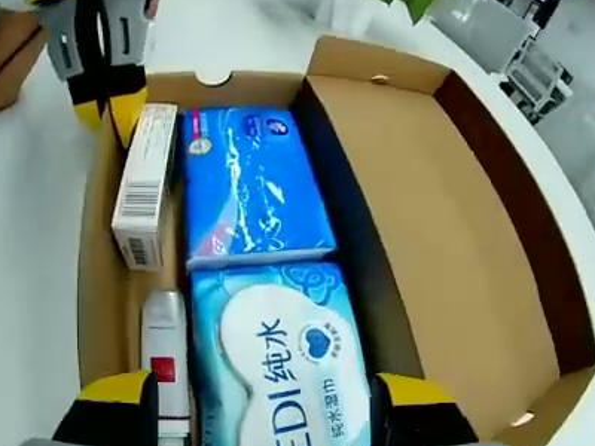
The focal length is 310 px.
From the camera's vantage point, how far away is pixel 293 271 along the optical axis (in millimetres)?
190

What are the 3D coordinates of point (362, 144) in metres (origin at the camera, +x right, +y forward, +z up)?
(0.046, 0.210, 0.054)

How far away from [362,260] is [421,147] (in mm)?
111

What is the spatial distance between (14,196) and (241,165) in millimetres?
232

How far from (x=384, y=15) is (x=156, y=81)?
83.0 centimetres

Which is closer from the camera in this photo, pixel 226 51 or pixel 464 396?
pixel 464 396

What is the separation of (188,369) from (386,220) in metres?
0.147

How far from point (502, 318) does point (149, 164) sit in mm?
256

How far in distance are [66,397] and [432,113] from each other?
387 mm

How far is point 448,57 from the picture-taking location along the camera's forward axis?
27.77 inches

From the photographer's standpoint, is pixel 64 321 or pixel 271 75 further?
pixel 271 75

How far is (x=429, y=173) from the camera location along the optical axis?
0.216m

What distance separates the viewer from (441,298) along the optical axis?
16.1 centimetres

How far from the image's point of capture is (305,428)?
0.138 meters

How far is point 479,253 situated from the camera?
19.0 cm

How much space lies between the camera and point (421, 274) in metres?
0.166

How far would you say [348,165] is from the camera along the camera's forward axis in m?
0.198

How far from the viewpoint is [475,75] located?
27.62 inches

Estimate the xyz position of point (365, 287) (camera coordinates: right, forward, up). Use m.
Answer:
(0.041, 0.183, -0.038)

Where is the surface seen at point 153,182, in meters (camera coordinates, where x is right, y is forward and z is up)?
(-0.091, 0.184, 0.027)

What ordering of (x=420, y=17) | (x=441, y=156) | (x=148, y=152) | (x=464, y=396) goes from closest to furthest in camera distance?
(x=464, y=396) → (x=148, y=152) → (x=441, y=156) → (x=420, y=17)

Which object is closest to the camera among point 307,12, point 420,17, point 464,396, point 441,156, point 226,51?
point 464,396
